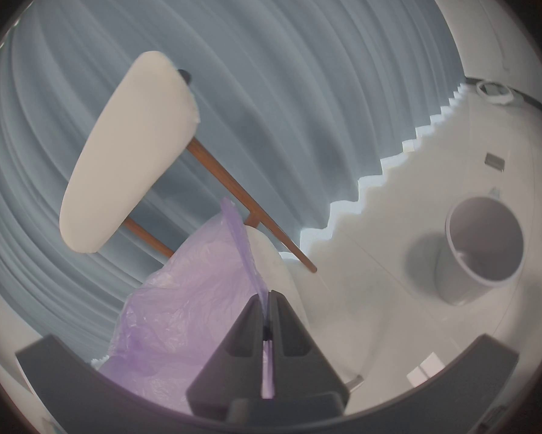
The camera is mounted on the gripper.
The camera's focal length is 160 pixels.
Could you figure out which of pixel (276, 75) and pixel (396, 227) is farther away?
pixel (396, 227)
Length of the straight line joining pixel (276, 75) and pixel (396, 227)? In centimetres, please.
69.9 centimetres
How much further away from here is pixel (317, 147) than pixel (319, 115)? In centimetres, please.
11.3 centimetres
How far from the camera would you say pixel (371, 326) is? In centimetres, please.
37.2 centimetres
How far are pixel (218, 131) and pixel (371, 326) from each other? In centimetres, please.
75.5 centimetres
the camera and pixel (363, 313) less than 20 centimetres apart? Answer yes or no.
no
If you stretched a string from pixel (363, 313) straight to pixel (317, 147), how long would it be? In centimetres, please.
60.8 centimetres
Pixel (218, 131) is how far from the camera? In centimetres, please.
42.4 centimetres
